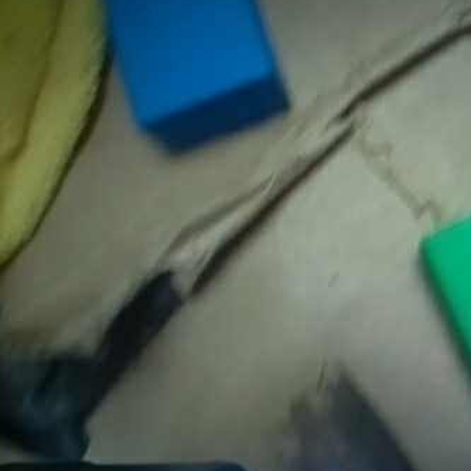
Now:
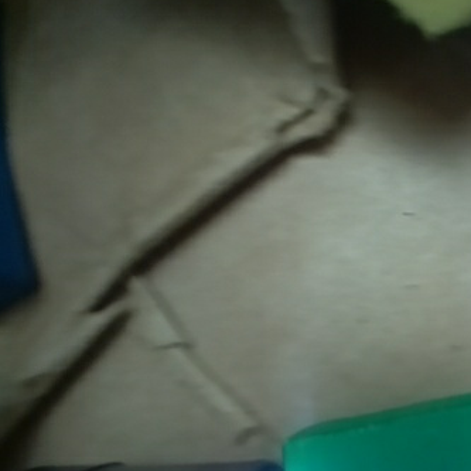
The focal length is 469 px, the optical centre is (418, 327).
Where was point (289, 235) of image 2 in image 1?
[455, 87]
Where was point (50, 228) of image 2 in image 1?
[295, 70]
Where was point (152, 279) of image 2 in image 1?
[366, 108]
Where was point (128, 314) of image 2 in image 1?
[350, 130]
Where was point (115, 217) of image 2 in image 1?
[342, 66]
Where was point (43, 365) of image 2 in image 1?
[297, 156]
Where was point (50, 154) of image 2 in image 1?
[291, 20]
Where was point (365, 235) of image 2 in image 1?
out of view
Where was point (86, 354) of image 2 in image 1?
[320, 154]
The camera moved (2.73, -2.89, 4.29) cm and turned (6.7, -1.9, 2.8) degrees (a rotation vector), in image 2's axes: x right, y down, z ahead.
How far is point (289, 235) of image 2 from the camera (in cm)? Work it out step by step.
In image 1: (455, 87)
Lens distortion: too large to triangulate
Estimated depth: about 6.5 cm
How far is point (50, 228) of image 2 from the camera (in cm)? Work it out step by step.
In image 1: (295, 70)
Lens distortion: too large to triangulate
Estimated depth: about 6.4 cm
